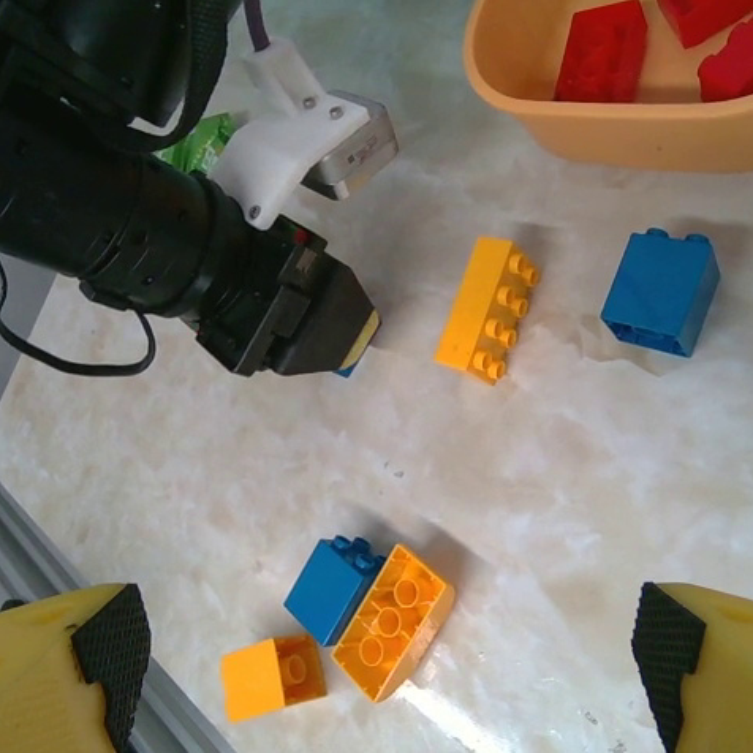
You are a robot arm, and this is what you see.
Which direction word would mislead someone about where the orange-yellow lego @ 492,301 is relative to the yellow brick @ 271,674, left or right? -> Left
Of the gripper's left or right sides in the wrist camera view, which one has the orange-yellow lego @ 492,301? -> Right
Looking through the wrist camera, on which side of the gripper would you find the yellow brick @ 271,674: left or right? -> Left
